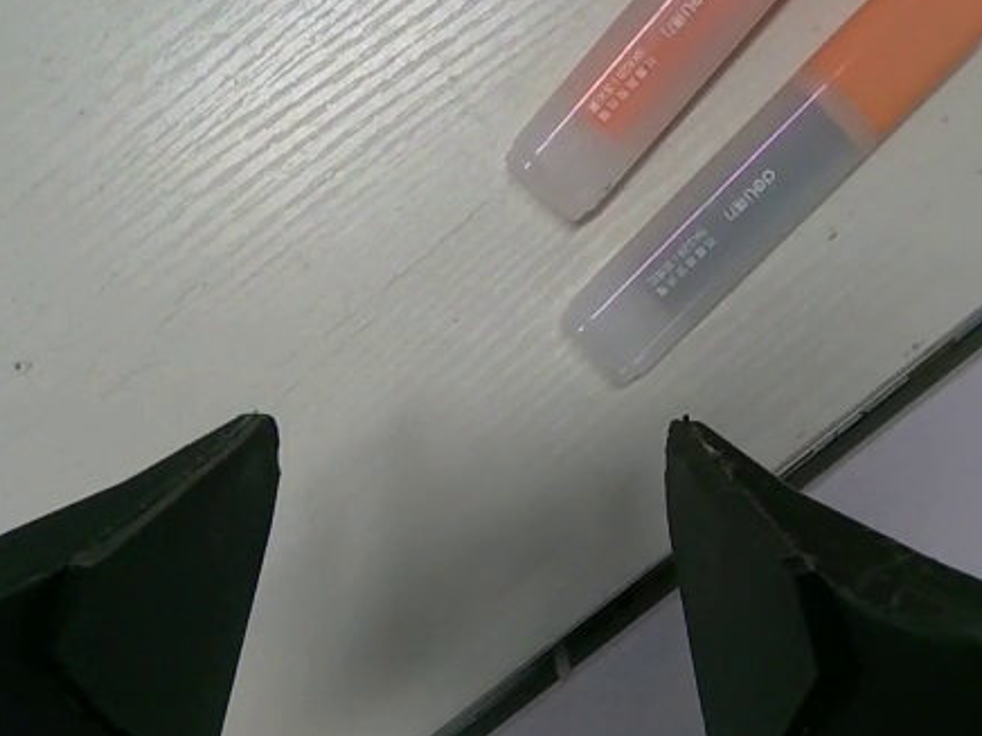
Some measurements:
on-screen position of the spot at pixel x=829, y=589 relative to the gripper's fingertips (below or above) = below
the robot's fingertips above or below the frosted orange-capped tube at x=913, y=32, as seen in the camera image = below
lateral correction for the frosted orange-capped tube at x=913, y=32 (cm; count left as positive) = -9.2
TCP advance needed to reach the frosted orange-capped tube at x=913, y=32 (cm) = 8.6
